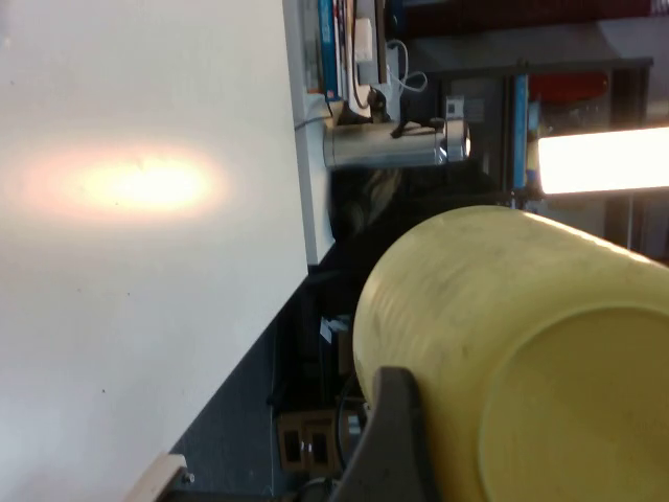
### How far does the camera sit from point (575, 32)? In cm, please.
Approximately 261.9 centimeters.

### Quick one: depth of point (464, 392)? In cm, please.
It's about 9.9 centimeters away.

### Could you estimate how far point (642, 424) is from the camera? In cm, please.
Roughly 9.8 centimeters from the viewpoint.

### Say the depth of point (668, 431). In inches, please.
Somewhere near 3.8 inches.

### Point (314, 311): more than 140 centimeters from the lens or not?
yes

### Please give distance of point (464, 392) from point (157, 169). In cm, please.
I'd say 45.5 centimeters.

